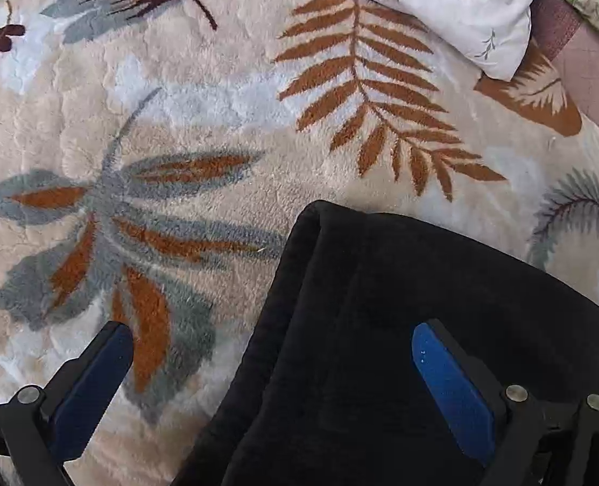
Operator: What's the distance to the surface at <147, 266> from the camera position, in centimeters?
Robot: 13.6 cm
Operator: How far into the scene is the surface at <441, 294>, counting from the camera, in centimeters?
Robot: 14.9 cm
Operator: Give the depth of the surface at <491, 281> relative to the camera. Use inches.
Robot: 6.2 in
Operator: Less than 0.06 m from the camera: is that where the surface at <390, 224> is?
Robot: nope
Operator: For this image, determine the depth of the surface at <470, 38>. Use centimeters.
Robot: 17.3 cm
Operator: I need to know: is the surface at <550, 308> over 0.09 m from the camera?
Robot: yep
